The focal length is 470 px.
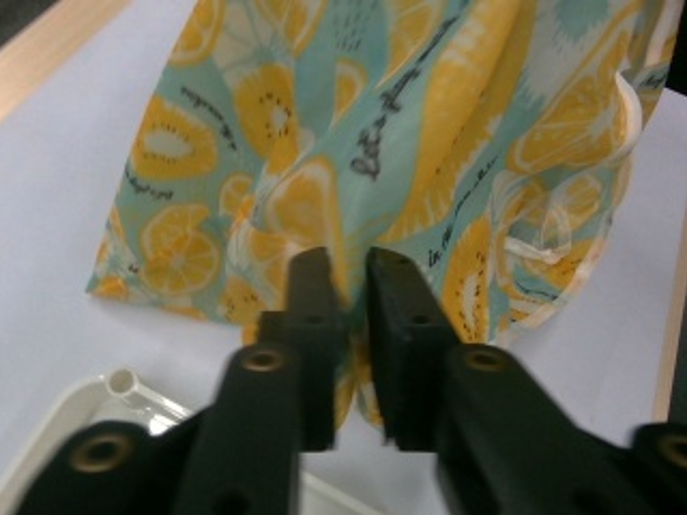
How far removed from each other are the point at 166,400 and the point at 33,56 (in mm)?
313

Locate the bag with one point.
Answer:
(385, 162)

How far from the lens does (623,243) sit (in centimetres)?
37.6

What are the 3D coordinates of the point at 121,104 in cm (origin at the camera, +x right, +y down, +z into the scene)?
(-17.4, -12.1, 34.9)

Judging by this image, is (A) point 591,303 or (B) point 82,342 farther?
(A) point 591,303

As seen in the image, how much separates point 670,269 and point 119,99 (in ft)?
1.458

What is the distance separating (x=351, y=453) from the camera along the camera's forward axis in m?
0.277

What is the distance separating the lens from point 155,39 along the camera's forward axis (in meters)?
0.381

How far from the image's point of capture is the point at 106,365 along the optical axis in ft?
0.888

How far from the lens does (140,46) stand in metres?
0.376

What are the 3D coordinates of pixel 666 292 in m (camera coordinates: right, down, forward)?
(0.237, 0.026, 0.363)

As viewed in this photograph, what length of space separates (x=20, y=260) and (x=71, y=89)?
0.149 m

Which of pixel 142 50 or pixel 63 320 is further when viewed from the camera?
pixel 142 50

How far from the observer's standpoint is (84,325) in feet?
0.912

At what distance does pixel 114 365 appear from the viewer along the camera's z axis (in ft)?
0.892

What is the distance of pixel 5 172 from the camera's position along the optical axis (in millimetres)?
309

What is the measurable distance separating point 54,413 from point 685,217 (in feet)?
1.543
